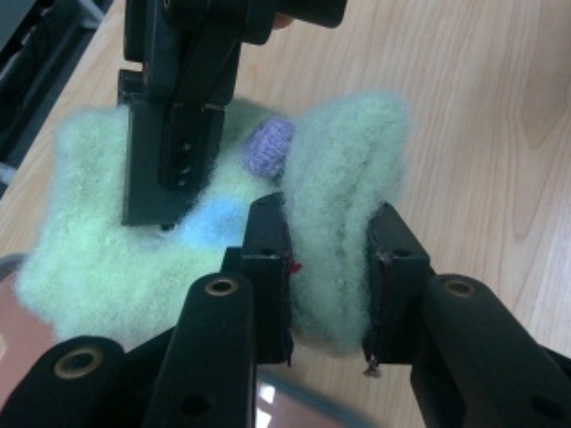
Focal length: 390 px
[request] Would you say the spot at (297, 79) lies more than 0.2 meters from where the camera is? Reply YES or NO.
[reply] YES.
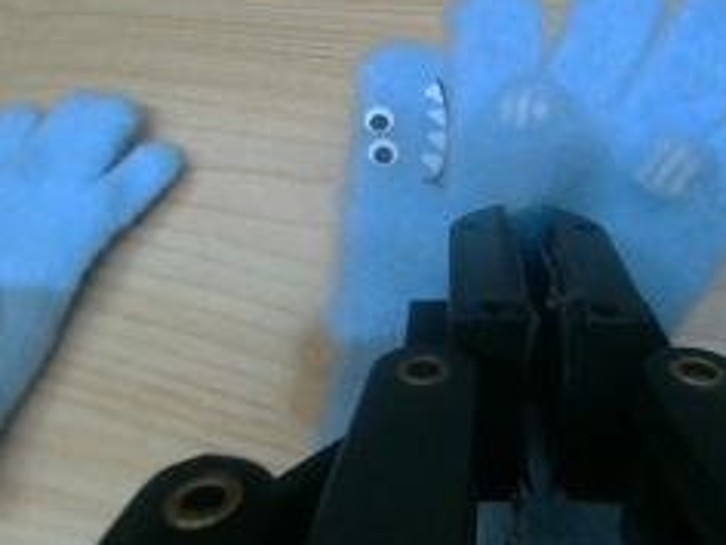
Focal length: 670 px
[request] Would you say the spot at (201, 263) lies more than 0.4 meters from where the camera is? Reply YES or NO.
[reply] NO.
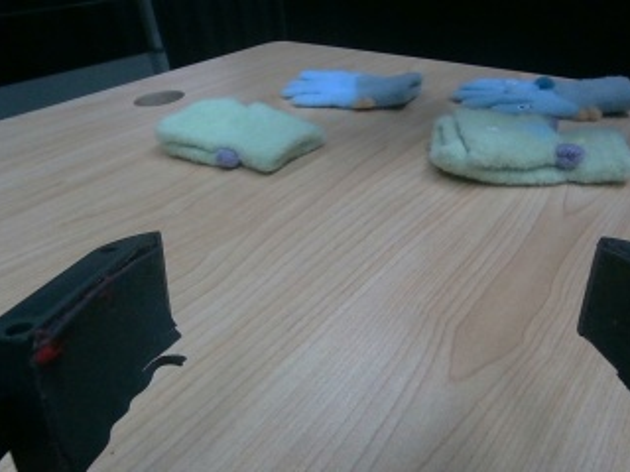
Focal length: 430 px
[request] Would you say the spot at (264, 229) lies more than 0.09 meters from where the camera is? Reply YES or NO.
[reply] YES.
